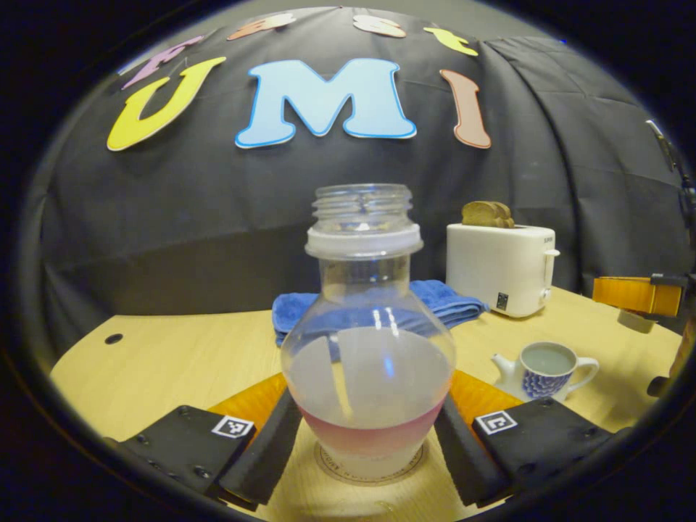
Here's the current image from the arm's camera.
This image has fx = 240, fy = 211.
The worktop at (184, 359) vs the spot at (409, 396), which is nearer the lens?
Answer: The spot at (409, 396).
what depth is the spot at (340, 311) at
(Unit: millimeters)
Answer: 80 mm.
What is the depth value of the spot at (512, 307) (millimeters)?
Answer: 312 mm.
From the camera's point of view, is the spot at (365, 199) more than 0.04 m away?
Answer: Yes.
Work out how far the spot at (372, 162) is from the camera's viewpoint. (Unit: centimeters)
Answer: 41.8 cm.
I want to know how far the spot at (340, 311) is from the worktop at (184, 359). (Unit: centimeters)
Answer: 36.6 cm.
